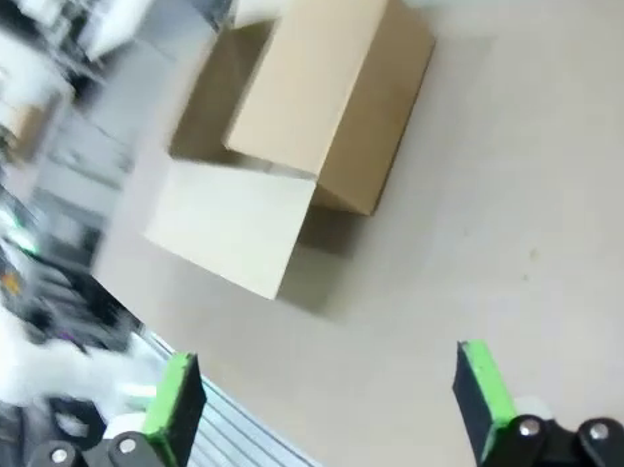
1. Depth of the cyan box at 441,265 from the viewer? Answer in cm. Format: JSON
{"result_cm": null}
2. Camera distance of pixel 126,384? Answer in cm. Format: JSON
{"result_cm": 89.2}
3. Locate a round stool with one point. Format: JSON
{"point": null}
